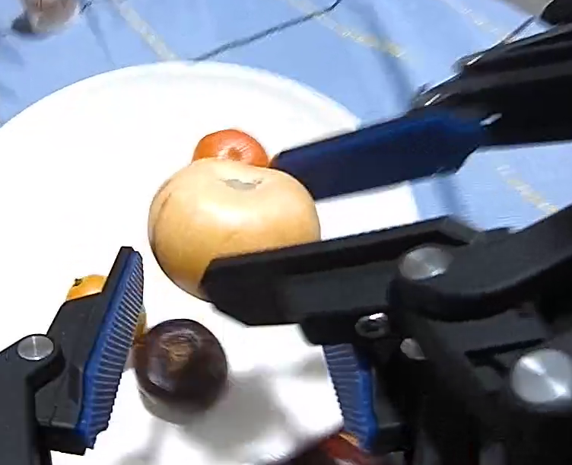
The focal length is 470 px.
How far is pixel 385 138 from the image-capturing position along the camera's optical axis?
4.57 inches

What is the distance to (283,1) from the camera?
1.421 ft

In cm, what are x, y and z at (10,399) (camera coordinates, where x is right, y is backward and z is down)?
(-4.4, -6.4, 3.0)

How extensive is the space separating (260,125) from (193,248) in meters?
0.205

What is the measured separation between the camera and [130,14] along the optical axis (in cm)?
41.4

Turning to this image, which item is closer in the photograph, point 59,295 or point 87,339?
point 87,339

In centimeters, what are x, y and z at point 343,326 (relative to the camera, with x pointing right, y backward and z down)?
(1.0, -7.9, 1.6)

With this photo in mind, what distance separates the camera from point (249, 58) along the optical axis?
1.208ft

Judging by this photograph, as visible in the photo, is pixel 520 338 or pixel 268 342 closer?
pixel 520 338

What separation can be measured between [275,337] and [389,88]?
218 mm

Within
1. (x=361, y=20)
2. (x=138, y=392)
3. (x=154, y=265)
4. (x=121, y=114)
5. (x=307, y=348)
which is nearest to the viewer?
(x=138, y=392)

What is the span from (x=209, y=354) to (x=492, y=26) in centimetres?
41.2

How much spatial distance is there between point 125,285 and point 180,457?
0.101 metres

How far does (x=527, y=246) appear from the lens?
58 mm

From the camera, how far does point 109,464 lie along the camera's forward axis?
156 mm

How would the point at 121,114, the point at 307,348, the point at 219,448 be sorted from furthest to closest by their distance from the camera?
the point at 121,114, the point at 307,348, the point at 219,448

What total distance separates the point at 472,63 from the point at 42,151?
249 mm

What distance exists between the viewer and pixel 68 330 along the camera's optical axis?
0.086 metres

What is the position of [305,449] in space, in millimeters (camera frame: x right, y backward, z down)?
(10, -167, 84)

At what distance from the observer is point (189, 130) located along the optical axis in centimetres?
29.4

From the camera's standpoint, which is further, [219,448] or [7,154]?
[7,154]

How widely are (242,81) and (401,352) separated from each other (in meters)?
0.250

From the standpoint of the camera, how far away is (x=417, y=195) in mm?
284
